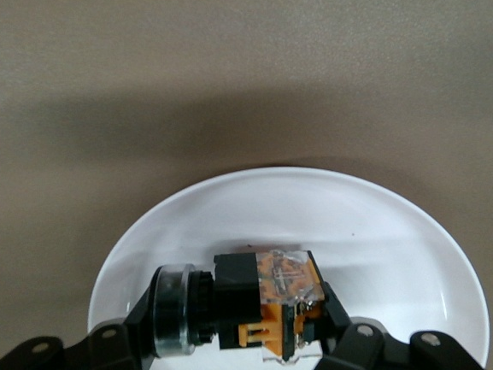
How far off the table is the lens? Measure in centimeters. It's 14.4 centimeters up.
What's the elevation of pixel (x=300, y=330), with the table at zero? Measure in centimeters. It's 4.4 centimeters up.
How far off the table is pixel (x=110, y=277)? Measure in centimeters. Its height is 1.7 centimeters.
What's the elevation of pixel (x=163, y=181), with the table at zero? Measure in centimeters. Its height is 0.0 centimeters.
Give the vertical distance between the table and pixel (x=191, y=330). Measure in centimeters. Its height is 4.6 centimeters.
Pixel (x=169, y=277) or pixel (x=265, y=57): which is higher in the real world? It's pixel (x=169, y=277).
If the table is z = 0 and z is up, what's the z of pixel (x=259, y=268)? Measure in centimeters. Its height is 2.7 centimeters.
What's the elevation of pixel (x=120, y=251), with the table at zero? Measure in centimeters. It's 1.8 centimeters up.
